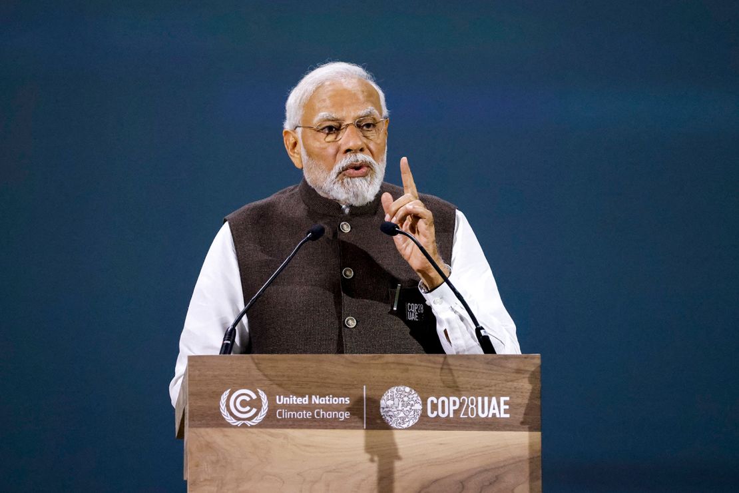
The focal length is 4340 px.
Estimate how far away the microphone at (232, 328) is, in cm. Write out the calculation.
Opposite edges: (319, 224), (219, 354)
Real size parallel to the image plane: about 25.7 cm
Size in the image = sqrt((319 - 219)^2 + (354 - 224)^2) = 164 px
Distance = focal length * real size / size in the image = 4340 * 25.7 / 164 = 680.1 cm
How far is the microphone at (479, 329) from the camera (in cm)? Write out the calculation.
Opposite edges: (385, 221), (496, 353)
Real size parallel to the image plane: about 27.3 cm
Size in the image = sqrt((496 - 385)^2 + (353 - 221)^2) = 172 px
Distance = focal length * real size / size in the image = 4340 * 27.3 / 172 = 688.8 cm
